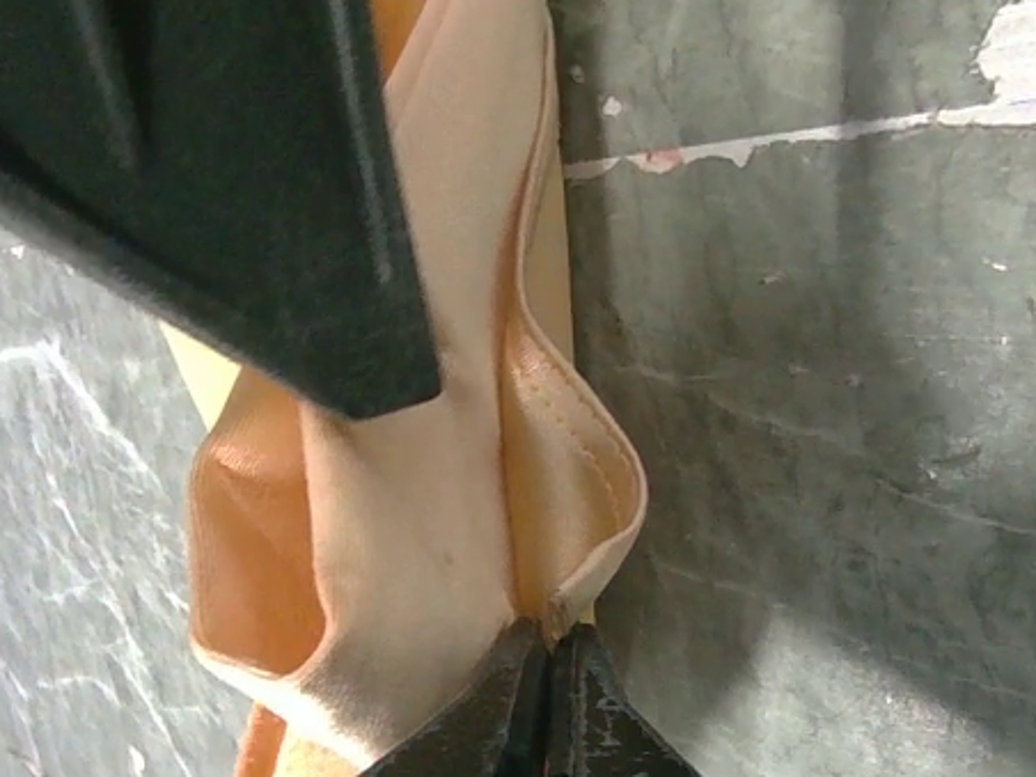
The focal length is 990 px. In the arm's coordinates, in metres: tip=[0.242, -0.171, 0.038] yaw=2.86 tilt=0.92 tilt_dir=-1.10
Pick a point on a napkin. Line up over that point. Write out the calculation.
Napkin: pixel (411, 516)
Going straight down, the gripper lands at: (677, 592)
Offset right in the picture ~ -0.013 m
Offset up in the picture ~ 0.019 m
Picture right, in the arm's axes = (cos(yaw), sin(yaw)) = (cos(2.86), sin(2.86)) = (-0.961, 0.278)
Picture up, in the arm's axes = (-sin(yaw), cos(yaw)) = (-0.278, -0.961)
Move = offset right * picture right + offset up * picture up = -0.013 * (-0.961, 0.278) + 0.019 * (-0.278, -0.961) = (0.007, -0.022) m
Target = tip + move = (0.242, -0.171) + (0.007, -0.022) = (0.249, -0.193) m
Length of the move = sqrt(0.007**2 + (-0.022)**2) = 0.023 m
Lined up before the move (within 0.02 m)? 0.023 >= 0.02, so no
